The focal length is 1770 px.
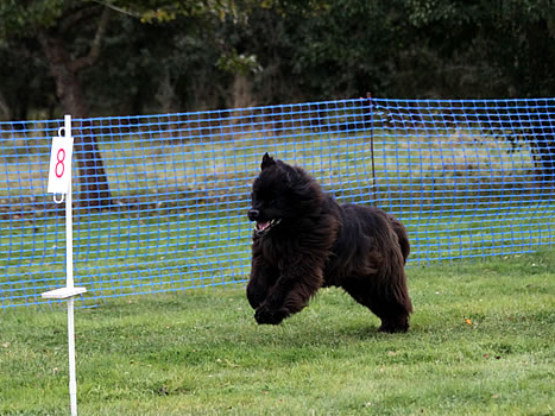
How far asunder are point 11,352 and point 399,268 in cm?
319

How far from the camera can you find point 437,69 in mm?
36783

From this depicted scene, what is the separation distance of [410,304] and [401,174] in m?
11.5

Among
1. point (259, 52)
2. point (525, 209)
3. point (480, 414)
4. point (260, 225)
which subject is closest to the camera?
point (480, 414)

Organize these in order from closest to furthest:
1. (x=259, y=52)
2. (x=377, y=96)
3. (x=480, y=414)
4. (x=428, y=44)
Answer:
(x=480, y=414), (x=428, y=44), (x=377, y=96), (x=259, y=52)

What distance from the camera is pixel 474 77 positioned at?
3490 cm

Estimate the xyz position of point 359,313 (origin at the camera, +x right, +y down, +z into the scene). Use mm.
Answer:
(760, 975, 16441)

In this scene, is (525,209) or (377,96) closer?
(525,209)

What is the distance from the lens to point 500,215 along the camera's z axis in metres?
24.3

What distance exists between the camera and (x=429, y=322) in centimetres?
1520

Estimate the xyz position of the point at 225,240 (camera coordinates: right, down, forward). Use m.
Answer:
(-0.68, 0.43, 23.19)

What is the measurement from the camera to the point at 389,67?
4102 centimetres

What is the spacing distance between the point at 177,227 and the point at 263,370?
12.8 metres

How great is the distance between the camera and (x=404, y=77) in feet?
126

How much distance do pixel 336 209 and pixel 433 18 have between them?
16.8m

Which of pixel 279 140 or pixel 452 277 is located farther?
pixel 279 140

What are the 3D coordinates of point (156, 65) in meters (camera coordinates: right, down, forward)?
(-4.38, -5.13, 64.23)

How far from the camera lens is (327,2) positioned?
3274 centimetres

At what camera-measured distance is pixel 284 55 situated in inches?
2422

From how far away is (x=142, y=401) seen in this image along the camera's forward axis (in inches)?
434

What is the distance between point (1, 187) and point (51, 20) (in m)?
7.57

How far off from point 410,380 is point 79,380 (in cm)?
230

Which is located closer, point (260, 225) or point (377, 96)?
point (260, 225)
